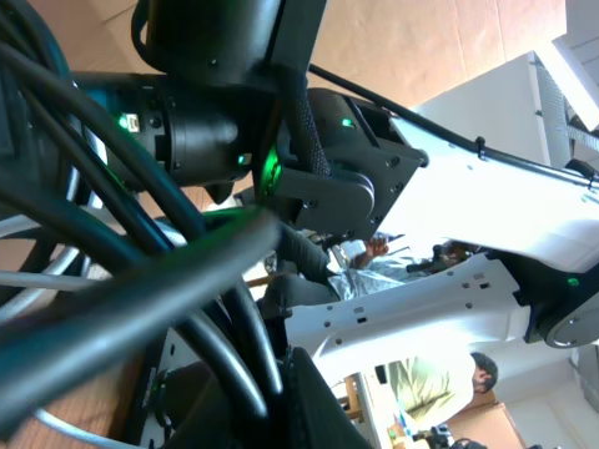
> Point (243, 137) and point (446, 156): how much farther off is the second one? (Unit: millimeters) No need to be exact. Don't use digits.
Thirty-four millimetres
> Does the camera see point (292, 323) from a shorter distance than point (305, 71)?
No
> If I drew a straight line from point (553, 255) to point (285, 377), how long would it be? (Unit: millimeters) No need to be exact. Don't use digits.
Two hundred seventy-four millimetres
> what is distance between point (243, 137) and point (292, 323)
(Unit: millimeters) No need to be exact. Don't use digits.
Two hundred nineteen millimetres
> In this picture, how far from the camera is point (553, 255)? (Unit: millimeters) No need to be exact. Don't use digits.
Two hundred eighty-nine millimetres
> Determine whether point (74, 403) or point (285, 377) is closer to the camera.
Point (285, 377)
